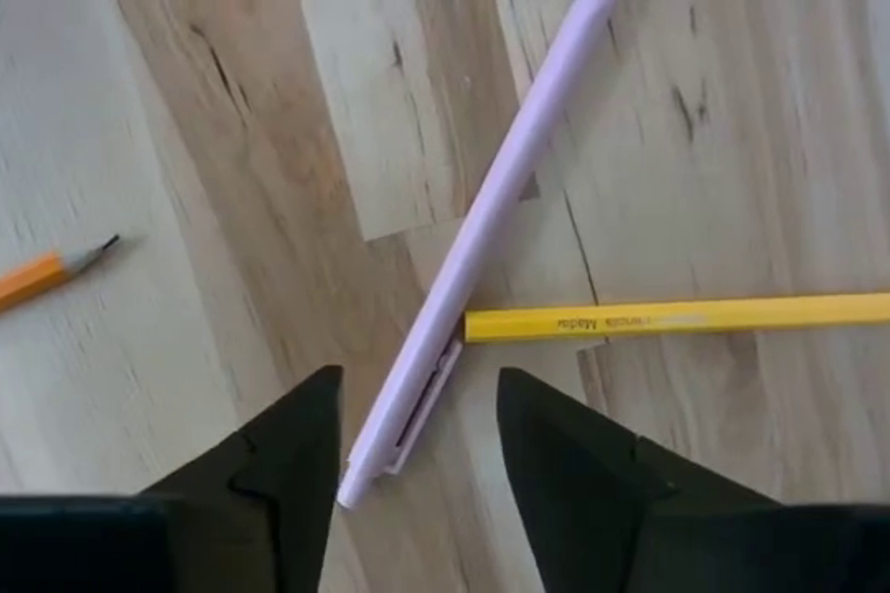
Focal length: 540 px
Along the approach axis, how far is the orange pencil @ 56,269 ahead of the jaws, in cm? 3.3 centimetres.
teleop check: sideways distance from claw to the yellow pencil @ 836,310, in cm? Right: 10.0 centimetres.
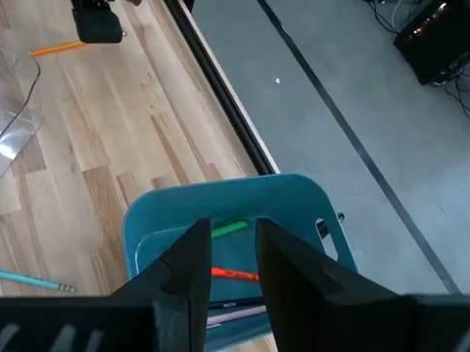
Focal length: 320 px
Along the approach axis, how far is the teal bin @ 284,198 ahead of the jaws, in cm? 33.7 centimetres.
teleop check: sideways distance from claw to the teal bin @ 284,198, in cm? Right: 10.4 centimetres.
